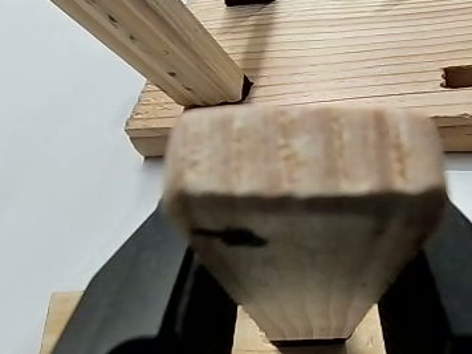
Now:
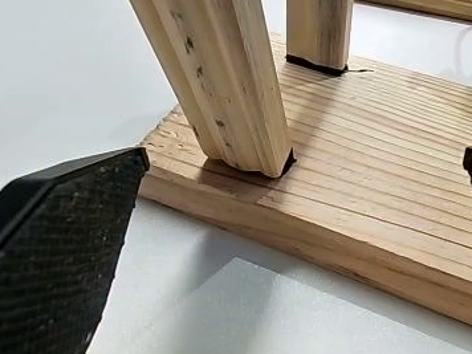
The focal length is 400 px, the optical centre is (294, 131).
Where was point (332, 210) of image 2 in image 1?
[289, 108]
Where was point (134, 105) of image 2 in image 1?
[120, 93]
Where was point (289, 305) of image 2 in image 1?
hidden
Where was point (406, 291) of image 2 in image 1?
hidden
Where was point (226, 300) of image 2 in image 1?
hidden
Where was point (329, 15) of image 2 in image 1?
out of view
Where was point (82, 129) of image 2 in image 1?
[88, 126]
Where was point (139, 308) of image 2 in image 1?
hidden
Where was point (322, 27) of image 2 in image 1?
out of view
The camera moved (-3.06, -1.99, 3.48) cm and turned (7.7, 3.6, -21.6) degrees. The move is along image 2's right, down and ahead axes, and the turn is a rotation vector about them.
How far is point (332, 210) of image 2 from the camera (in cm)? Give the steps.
Same point in image 1: (289, 108)
Lens distortion: small
With the camera's turn undone = (289, 108) rotated by (-7.7, -3.6, 21.6) degrees = (263, 156)
Shift in x = 263 − 332 = -69 px
Pixels from centre = 263 − 294 = -31 px
Depth = (focal length × move right − pixels from centre × move ahead) ÷ shift = (400 × (-3.06) − (-31) × 3.48) ÷ (-69) = (-1224 − (-107.88)) ÷ (-69) = -1116.12 ÷ (-69) = 16.2 cm
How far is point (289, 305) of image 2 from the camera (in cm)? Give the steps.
Same point in image 1: hidden, so can't triangulate
Depth by eye ≈ 15.9 cm
